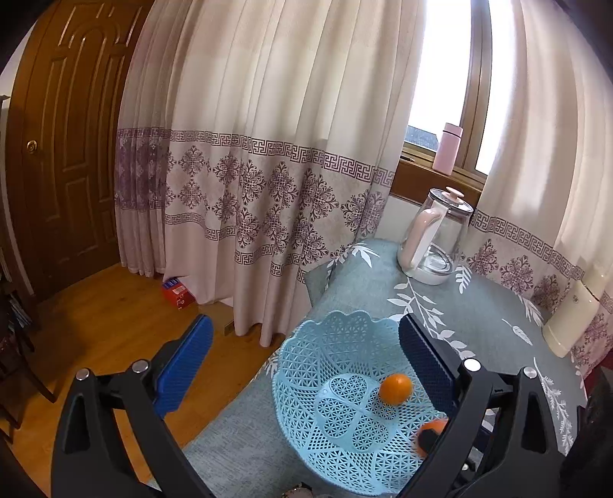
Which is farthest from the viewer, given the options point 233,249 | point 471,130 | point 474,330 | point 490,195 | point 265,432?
point 233,249

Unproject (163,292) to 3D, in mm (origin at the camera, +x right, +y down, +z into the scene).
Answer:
(-801, 232, 1162)

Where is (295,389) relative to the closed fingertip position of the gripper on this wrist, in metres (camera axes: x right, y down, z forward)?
(-0.008, 0.102, 0.074)

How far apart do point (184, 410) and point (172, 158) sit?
1076mm

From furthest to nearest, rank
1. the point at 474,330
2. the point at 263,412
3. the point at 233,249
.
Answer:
the point at 233,249, the point at 474,330, the point at 263,412

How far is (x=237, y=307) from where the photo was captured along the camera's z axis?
38.56 inches

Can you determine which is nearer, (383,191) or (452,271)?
(452,271)

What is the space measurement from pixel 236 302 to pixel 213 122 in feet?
2.504

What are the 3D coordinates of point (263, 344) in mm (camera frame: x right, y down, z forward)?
(-190, 439, 1036)

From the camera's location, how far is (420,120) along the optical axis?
68.3 centimetres

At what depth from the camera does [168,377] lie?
0.065 metres

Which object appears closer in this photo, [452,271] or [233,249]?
[452,271]

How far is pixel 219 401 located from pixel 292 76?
1211mm

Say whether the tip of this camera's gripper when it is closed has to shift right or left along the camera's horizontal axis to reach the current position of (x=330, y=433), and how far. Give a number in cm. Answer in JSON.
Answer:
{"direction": "right", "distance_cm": 2.6}

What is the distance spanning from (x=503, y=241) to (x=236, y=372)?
1140 mm

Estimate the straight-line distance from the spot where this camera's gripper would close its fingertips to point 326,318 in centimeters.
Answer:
13.6

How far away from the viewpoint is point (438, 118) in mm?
644

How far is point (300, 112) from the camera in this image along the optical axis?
593mm

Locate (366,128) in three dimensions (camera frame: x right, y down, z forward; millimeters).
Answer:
(171, -339, 576)

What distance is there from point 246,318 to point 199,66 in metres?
1.162

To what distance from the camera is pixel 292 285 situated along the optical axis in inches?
35.44

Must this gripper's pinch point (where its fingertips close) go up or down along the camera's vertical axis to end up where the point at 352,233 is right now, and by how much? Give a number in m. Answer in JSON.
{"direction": "up", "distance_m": 0.088}

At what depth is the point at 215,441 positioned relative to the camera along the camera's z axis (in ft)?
0.519

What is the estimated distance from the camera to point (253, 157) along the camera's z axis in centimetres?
69.1

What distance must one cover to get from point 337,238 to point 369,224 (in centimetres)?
11.0

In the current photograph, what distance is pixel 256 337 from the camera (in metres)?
1.103
